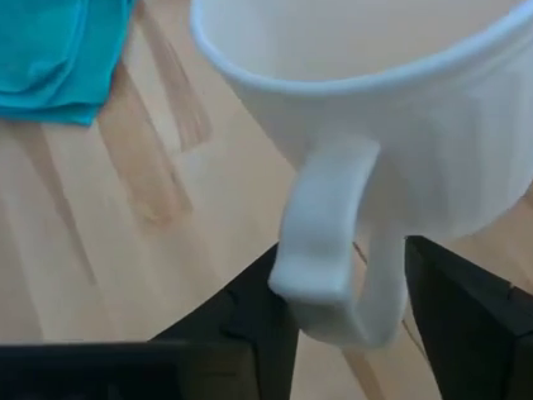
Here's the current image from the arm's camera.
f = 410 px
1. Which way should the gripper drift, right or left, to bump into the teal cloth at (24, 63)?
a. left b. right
a. left
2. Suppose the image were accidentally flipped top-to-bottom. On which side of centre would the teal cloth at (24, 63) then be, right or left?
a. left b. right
a. left
